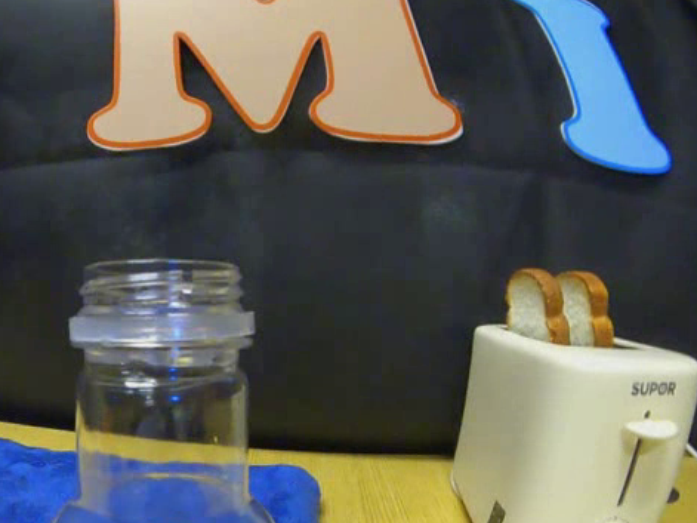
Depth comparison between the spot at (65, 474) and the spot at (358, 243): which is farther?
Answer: That's the spot at (358, 243).
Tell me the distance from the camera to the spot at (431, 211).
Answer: Looks like 47.6 cm.
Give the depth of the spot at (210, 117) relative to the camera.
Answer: Estimated at 45.5 cm.
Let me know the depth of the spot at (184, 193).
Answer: Roughly 45.6 cm.
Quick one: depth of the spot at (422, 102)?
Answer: Approximately 47.3 cm.
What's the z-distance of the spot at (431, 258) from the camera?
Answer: 47.7 cm.
